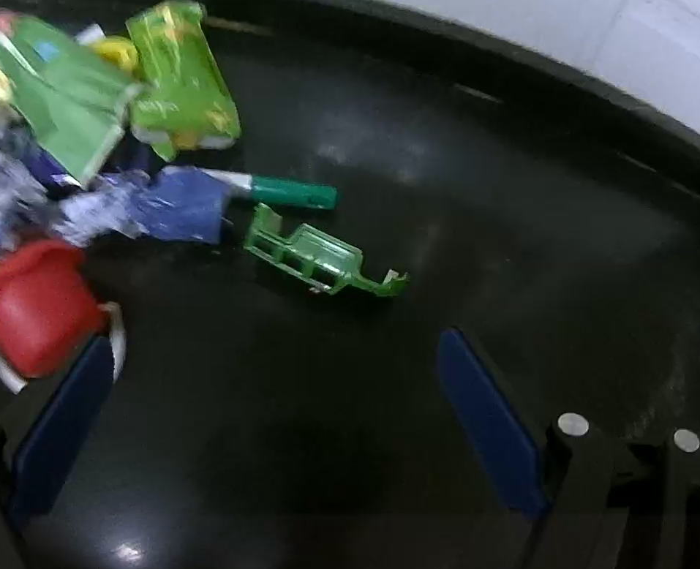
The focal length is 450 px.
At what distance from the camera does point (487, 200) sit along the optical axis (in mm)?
261

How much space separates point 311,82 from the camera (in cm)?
28.1

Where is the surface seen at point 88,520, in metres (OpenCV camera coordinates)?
(-0.121, 0.124, 0.173)

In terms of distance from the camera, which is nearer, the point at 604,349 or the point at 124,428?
the point at 124,428

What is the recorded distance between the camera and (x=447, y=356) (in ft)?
0.39

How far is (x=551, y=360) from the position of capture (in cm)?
23.0

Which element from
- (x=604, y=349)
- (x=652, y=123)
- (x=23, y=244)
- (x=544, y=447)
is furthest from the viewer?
(x=652, y=123)

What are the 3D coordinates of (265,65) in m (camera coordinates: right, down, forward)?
(-0.056, -0.153, 0.283)

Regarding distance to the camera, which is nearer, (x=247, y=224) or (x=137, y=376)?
(x=137, y=376)

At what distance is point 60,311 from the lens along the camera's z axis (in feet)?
0.53

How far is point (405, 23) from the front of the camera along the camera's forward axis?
0.851 feet

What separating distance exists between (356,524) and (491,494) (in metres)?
0.07

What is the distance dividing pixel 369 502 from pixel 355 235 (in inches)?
5.50

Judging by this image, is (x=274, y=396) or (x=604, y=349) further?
(x=604, y=349)

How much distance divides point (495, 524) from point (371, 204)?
188 mm

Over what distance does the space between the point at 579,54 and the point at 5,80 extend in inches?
14.55

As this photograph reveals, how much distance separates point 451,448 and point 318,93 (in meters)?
0.23

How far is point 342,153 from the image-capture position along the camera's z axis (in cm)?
26.2

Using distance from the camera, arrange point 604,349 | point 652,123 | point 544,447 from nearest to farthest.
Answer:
point 544,447, point 604,349, point 652,123

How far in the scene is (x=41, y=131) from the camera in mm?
205

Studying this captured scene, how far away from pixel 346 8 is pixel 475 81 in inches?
4.07

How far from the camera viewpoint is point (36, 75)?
18.8cm

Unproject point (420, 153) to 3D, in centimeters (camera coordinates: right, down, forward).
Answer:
(4.5, -7.9, 26.8)
